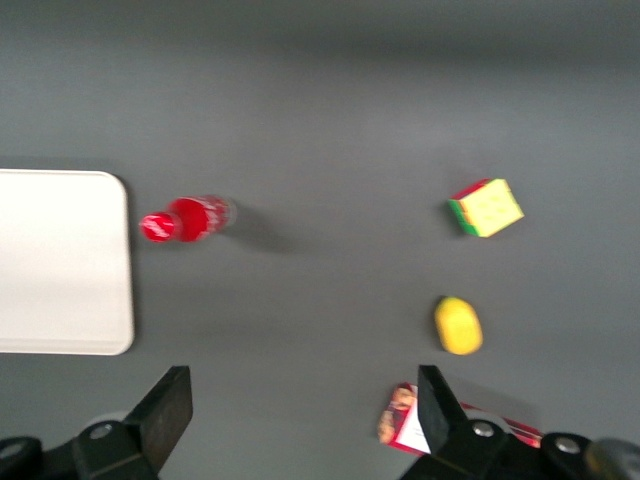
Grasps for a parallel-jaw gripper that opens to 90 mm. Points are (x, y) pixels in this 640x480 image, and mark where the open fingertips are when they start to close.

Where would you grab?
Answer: [[448, 223], [512, 191]]

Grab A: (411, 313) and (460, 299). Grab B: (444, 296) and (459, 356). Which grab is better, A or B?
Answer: B

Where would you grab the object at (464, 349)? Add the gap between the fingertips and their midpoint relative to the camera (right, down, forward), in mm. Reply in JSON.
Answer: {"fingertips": [[431, 332], [478, 318]], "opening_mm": 66, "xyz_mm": [177, 115, 521]}

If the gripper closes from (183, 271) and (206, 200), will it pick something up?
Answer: No

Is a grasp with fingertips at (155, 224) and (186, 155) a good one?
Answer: No

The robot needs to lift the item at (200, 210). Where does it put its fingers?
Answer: [[173, 197], [187, 249]]

